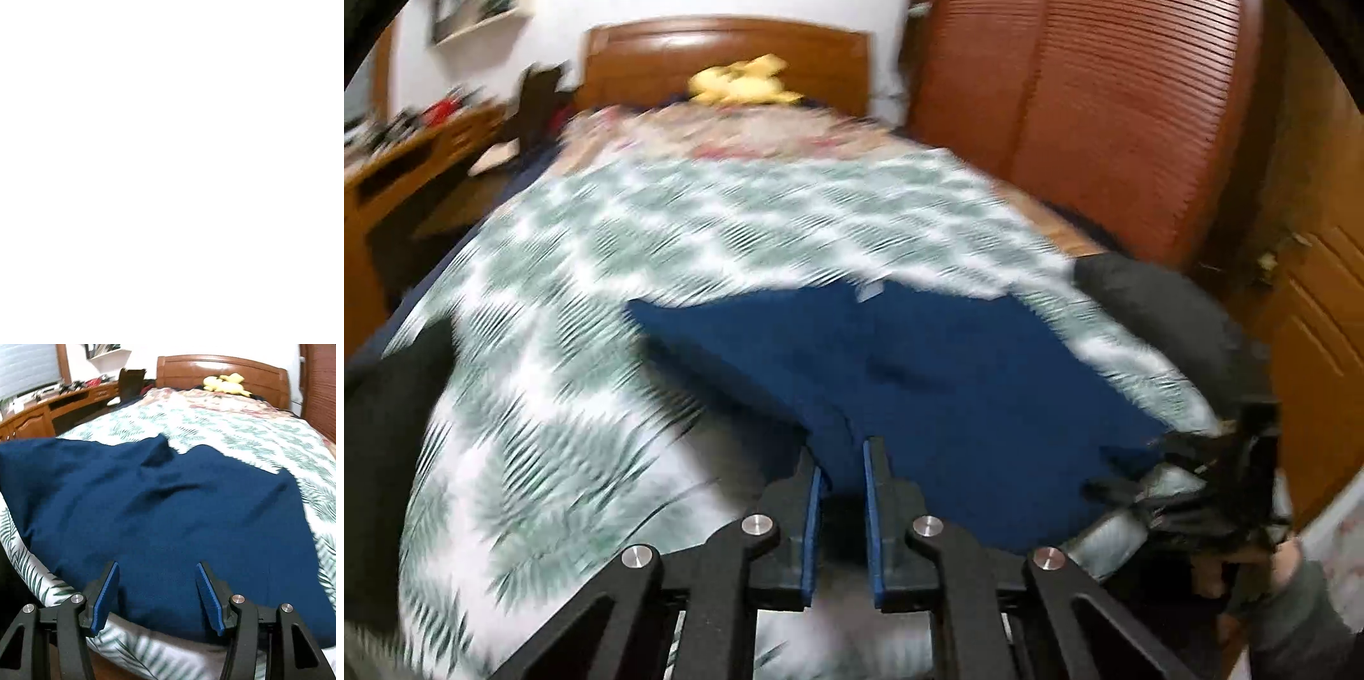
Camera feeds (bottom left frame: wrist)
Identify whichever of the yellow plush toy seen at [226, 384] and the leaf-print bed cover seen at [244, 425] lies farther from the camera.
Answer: the yellow plush toy
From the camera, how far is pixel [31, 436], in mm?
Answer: 781 mm
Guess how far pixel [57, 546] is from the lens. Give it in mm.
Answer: 129 mm
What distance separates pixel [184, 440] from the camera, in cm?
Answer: 45.7 cm
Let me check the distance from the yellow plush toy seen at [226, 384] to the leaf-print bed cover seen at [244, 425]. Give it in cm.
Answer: 108.9 cm
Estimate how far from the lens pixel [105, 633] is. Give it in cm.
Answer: 12.5 cm
